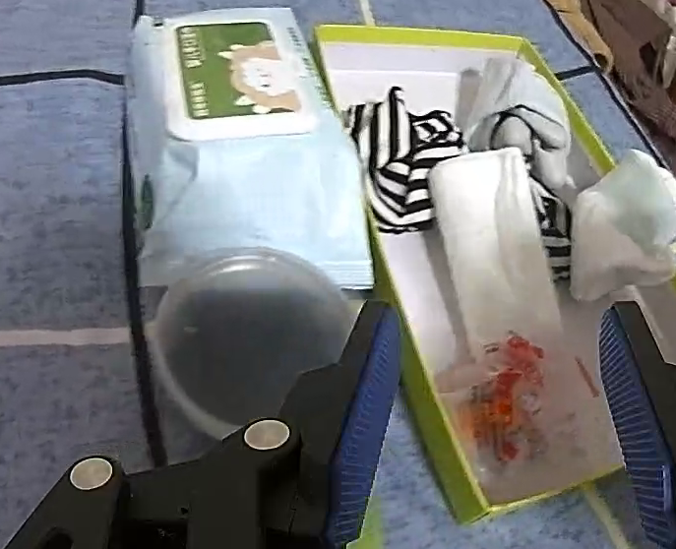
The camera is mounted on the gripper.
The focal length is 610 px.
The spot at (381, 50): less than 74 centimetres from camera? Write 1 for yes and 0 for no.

1

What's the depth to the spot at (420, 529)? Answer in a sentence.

Judging by eye, the spot at (420, 529) is 22 centimetres from the camera.

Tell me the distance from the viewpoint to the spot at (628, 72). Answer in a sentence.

The spot at (628, 72) appears at a camera distance of 77 centimetres.

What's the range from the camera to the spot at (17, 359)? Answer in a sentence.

In this image, the depth of the spot at (17, 359) is roughly 23 centimetres.

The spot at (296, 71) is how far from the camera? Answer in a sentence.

From the viewpoint of this photo, the spot at (296, 71) is 26 centimetres away.

